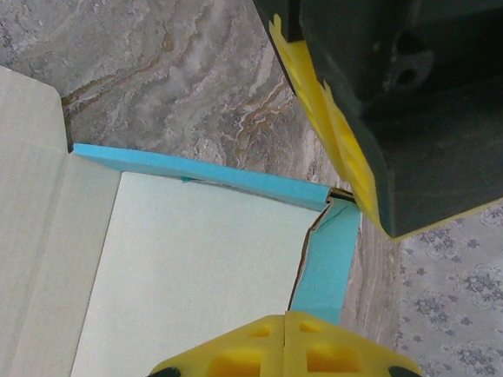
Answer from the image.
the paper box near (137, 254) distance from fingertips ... 0.090 m
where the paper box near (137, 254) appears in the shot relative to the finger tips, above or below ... above
